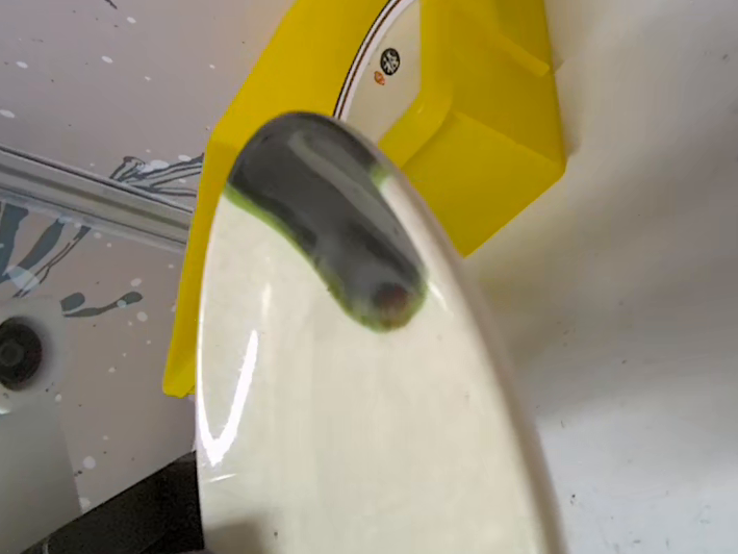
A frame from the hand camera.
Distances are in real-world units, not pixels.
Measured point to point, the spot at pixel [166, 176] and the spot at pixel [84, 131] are 8.8 centimetres apart.
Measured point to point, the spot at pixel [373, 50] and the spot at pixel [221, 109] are 25.8 centimetres apart.
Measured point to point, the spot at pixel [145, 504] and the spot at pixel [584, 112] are 26.6 centimetres apart.
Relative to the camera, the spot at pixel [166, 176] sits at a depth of 89.1 centimetres.
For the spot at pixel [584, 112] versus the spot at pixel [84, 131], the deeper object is the spot at pixel [84, 131].
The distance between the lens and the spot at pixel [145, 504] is 27.8 centimetres.
